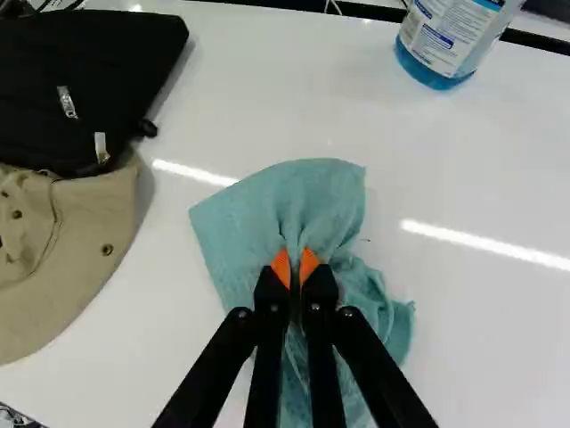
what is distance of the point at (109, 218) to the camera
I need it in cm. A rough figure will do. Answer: Around 22 cm.
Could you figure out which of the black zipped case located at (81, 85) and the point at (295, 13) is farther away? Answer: the point at (295, 13)
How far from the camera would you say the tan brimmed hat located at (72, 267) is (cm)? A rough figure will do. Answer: It's roughly 22 cm from the lens.
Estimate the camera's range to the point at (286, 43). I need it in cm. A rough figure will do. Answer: Maybe 31 cm.
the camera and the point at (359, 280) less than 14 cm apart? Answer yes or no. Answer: No
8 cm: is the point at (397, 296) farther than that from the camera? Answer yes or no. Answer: Yes
